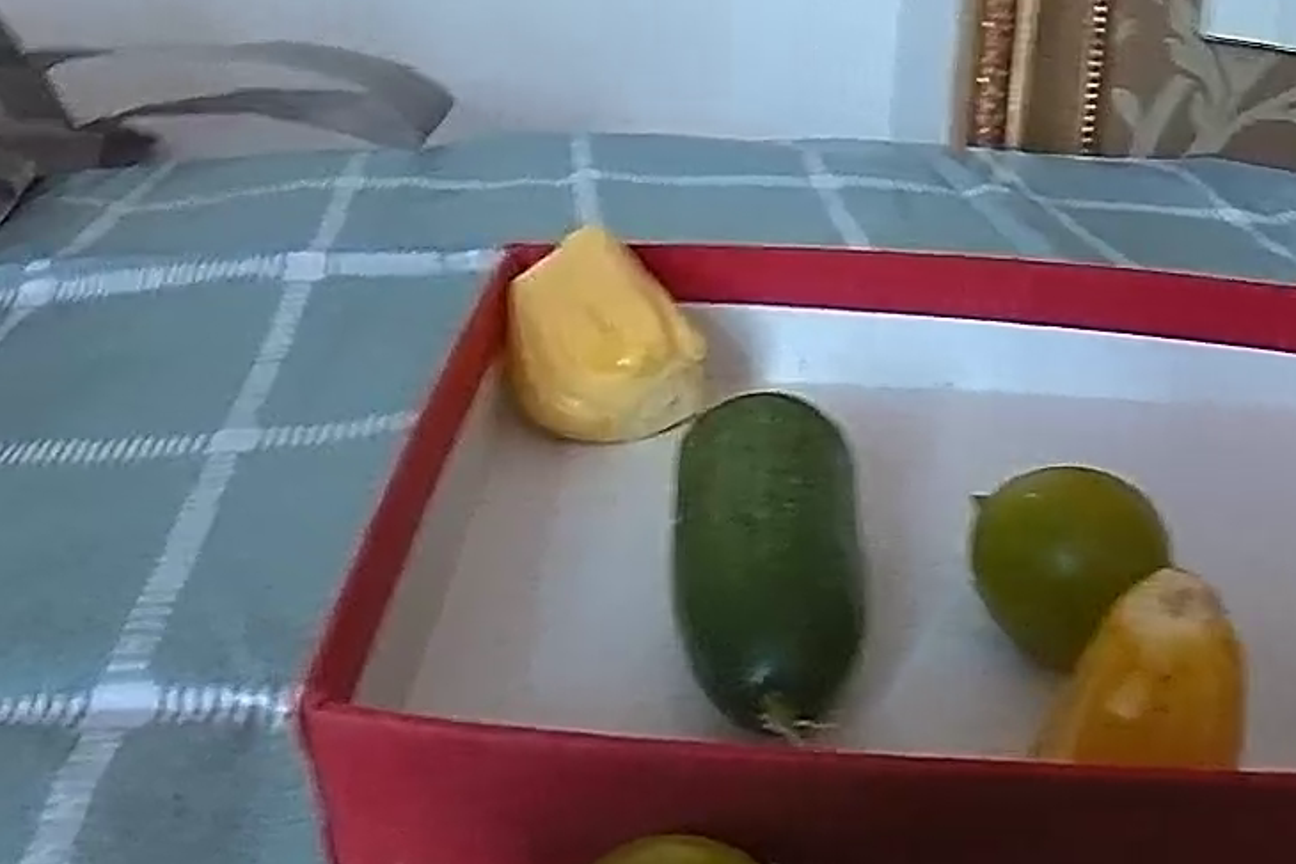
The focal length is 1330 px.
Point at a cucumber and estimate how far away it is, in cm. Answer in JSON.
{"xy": [762, 538], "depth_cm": 21.1}
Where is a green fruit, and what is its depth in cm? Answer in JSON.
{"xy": [1067, 538], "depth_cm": 21.6}
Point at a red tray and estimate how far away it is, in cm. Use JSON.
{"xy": [435, 793], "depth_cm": 17.1}
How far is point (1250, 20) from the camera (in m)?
0.599
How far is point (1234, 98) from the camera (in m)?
0.625
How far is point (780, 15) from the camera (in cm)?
66.4
